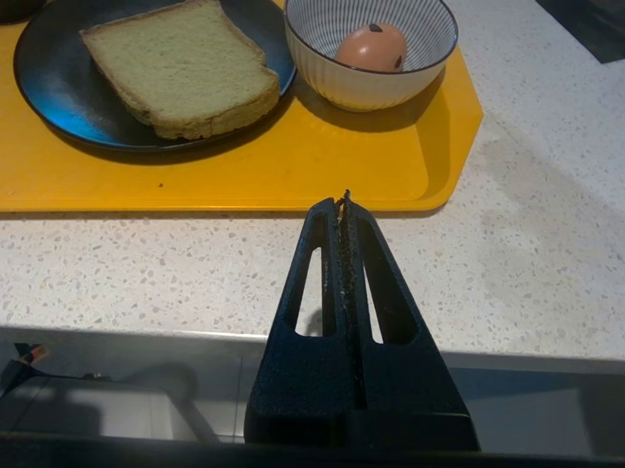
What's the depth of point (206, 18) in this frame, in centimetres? About 29 cm
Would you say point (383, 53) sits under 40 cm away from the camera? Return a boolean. True
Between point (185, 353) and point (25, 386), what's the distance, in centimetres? About 74 cm
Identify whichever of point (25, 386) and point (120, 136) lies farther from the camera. Point (25, 386)
